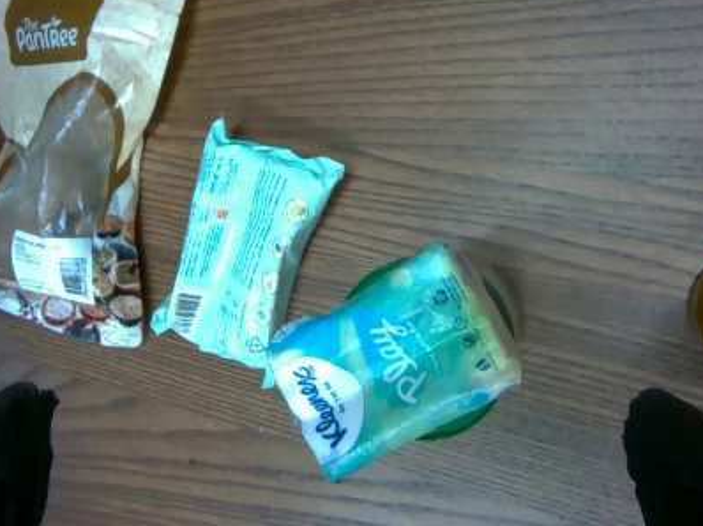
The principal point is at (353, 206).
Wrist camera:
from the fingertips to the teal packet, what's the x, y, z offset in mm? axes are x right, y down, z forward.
(-56, -19, 203)

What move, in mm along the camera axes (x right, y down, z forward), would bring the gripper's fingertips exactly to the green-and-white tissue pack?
(16, 14, 87)

